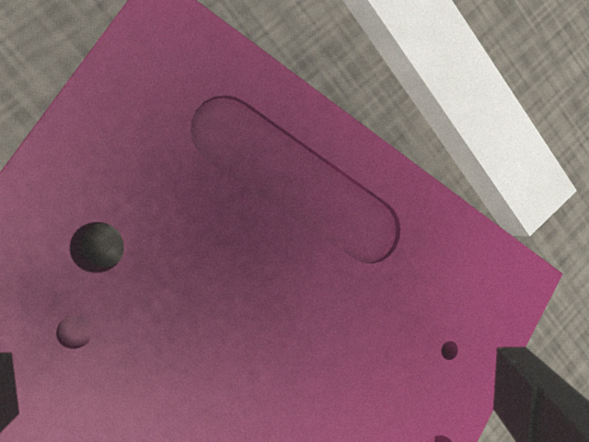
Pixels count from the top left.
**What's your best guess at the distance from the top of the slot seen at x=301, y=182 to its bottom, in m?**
0.003 meters.

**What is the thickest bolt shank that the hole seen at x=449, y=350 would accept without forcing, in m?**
0.007 meters.

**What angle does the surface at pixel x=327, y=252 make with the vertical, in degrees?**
90 deg.

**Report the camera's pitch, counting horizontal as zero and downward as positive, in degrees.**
75 deg.

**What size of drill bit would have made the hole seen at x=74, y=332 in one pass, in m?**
0.010 meters.

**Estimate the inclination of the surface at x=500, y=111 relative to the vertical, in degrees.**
90 deg.

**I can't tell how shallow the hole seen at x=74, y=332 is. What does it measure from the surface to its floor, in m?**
0.004 meters.

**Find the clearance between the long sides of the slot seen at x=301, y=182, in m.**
0.022 meters.

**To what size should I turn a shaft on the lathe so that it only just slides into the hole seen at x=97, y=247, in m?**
0.015 meters.

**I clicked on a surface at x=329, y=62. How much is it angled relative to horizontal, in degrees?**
0 deg.

